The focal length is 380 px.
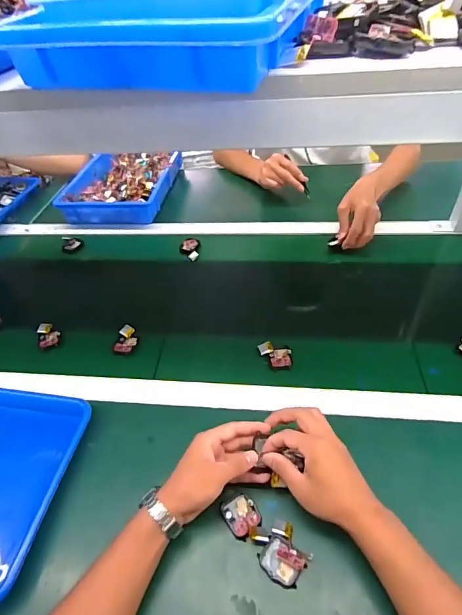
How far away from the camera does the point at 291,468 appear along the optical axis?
0.421m

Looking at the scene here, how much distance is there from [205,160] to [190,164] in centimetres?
5.2

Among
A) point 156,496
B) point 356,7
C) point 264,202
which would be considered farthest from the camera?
point 264,202

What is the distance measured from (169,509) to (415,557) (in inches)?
9.57

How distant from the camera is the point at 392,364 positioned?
593 millimetres

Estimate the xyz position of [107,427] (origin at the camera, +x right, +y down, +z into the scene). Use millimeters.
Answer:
(-174, 170, 541)

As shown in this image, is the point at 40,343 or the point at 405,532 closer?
the point at 405,532

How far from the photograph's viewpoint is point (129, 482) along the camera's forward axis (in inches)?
21.46

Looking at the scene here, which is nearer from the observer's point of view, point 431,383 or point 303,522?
point 303,522

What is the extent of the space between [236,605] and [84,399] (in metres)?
0.326

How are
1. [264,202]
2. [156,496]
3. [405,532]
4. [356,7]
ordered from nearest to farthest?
[356,7] < [405,532] < [156,496] < [264,202]

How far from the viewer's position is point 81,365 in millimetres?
642

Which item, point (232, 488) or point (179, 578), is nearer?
point (179, 578)

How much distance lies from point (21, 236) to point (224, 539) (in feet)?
2.688

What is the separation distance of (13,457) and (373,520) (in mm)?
476

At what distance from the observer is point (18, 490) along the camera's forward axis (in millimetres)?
513

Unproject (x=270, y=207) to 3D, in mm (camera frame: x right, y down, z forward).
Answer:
(104, -263, 1008)

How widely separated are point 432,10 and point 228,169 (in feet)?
2.474

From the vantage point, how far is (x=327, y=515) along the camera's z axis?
0.384m

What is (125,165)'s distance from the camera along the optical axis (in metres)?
0.985

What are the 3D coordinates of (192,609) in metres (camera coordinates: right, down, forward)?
(-0.040, 0.315, 0.401)

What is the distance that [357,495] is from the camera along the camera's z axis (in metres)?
0.385

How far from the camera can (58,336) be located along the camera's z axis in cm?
67.0
